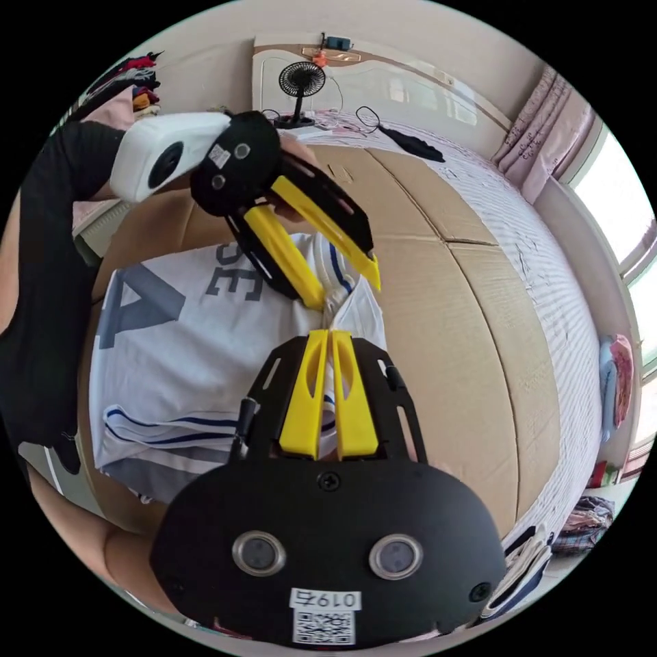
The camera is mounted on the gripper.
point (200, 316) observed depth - 26.1 cm
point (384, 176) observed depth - 51.5 cm
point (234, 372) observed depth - 23.8 cm
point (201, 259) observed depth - 29.4 cm
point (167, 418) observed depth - 19.9 cm
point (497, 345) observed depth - 34.2 cm
